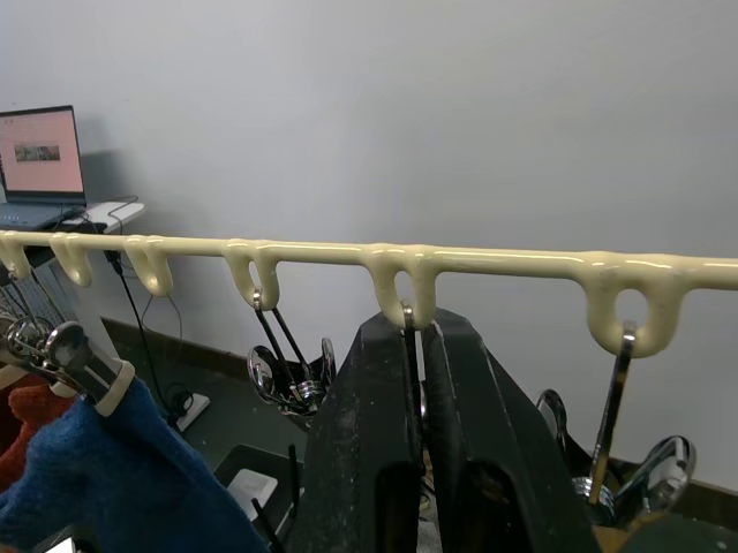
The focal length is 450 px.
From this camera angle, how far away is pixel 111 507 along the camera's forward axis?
0.546 ft

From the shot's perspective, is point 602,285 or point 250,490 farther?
point 250,490

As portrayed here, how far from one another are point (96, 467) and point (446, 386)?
0.164m

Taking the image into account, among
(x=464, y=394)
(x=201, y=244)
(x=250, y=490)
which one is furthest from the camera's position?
(x=250, y=490)

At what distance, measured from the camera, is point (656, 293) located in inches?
3.09

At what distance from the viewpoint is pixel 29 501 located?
0.167 m

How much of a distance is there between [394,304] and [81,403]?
0.142 m

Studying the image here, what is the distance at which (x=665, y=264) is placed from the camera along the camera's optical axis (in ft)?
0.257

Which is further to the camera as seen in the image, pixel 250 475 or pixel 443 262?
pixel 250 475

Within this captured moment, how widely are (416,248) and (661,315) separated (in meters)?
0.046

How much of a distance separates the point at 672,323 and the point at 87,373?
0.571 feet

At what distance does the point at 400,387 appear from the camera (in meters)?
0.069

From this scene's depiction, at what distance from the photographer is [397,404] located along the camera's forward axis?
0.216 ft

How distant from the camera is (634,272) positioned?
0.262 feet

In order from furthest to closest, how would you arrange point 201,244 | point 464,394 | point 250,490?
point 250,490 > point 201,244 > point 464,394

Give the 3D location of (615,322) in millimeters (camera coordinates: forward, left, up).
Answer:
(84, -47, -10)

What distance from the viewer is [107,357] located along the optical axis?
16.5 centimetres

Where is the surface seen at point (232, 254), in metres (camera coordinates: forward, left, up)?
(0.107, 0.032, 0.004)

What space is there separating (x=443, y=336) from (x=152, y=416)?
148 mm

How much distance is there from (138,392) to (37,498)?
5.2 cm

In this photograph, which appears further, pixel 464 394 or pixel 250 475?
pixel 250 475

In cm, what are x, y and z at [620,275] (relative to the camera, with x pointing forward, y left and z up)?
(8.1, -4.6, -0.1)

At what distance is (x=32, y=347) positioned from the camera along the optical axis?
0.507ft
